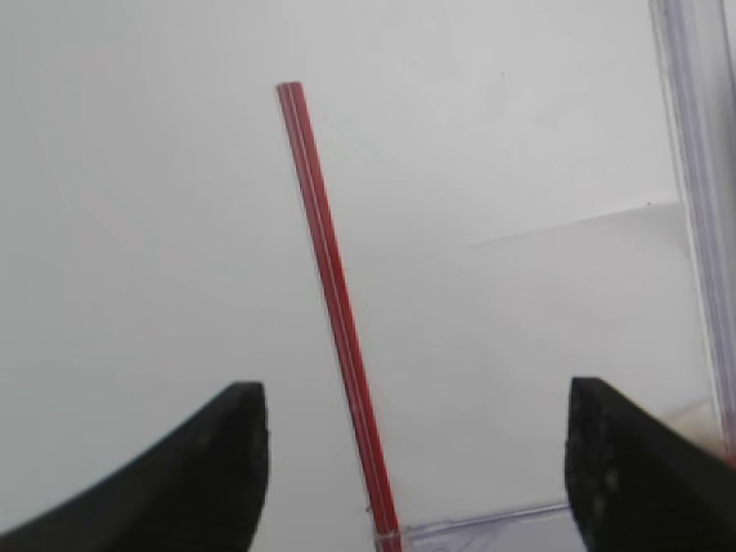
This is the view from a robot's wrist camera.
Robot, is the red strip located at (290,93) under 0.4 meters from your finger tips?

Yes

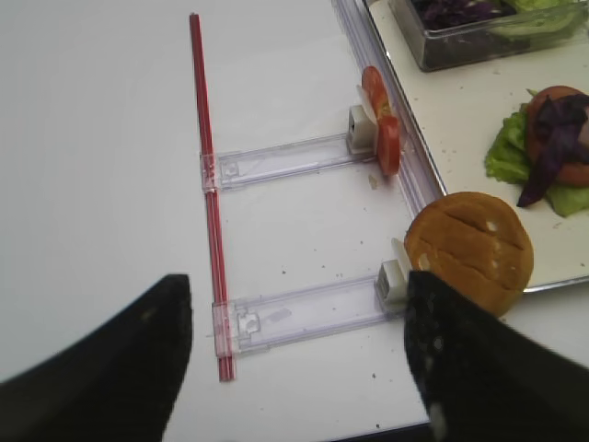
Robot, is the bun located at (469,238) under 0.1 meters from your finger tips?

No

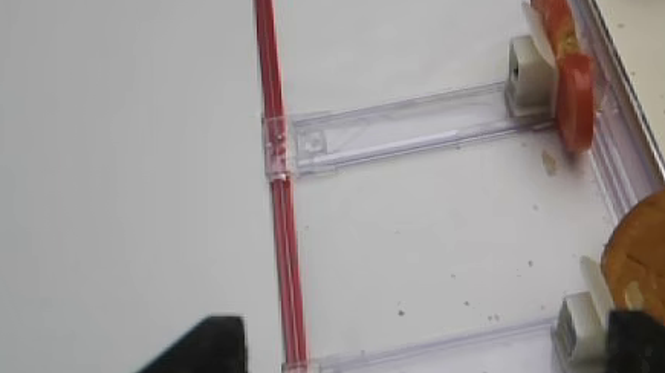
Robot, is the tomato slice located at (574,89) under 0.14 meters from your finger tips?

No

